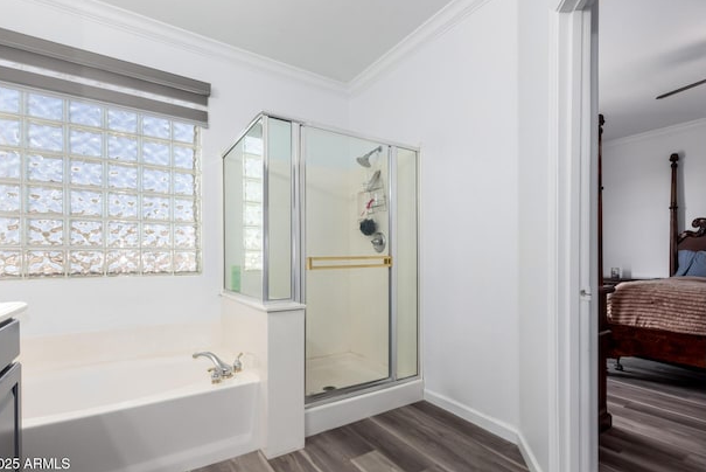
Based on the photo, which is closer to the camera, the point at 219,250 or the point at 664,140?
the point at 219,250

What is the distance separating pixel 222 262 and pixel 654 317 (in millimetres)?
3135

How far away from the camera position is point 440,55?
7.97ft

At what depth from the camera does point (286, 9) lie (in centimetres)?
237

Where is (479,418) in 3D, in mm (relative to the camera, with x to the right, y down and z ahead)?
(722, 1045, 2079)

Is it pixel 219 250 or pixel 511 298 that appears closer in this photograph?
pixel 511 298

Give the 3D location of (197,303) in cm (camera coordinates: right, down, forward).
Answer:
(-111, 48, 265)

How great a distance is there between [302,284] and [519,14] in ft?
6.09

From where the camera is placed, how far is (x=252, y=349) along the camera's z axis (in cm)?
206

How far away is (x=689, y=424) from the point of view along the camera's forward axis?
2042mm

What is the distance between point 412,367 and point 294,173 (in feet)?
4.99

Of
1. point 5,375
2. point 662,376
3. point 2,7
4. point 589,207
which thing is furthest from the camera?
point 662,376

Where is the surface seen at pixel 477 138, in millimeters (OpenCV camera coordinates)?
(736, -574, 2144)

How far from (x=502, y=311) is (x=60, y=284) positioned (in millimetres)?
2596

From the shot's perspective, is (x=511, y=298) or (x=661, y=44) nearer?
(x=511, y=298)

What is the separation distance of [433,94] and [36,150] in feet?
8.14

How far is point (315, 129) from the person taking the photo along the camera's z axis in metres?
2.22

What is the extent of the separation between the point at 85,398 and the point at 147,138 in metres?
1.64

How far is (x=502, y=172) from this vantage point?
78.6 inches

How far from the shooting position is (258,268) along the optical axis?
2.09 m

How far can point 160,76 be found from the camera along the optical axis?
2516mm

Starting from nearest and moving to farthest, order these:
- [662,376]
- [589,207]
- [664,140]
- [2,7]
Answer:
[589,207] → [2,7] → [662,376] → [664,140]

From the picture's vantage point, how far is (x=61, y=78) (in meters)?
2.25
